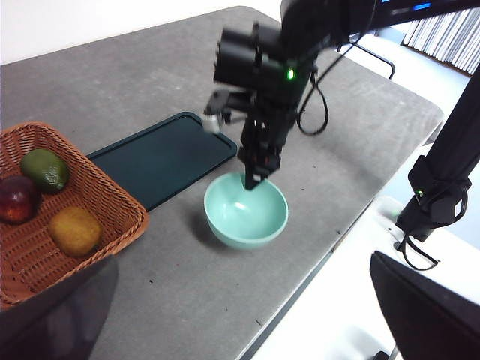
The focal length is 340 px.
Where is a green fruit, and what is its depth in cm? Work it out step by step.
Pixel: (46, 169)
Edges: (29, 152), (64, 187)
Span in pixels = sqrt((64 - 29)^2 + (187 - 152)^2) = 49 px
True span ≈ 7.4 cm
Depth = focal length * true span / span in pixels = 340 * 7.4 / 49 = 51.3 cm
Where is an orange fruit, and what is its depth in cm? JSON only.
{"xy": [75, 230], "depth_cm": 45.0}
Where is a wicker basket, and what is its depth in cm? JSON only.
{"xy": [112, 202], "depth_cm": 50.0}
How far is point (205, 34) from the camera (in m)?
1.028
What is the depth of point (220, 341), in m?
0.439
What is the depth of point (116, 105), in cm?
72.7
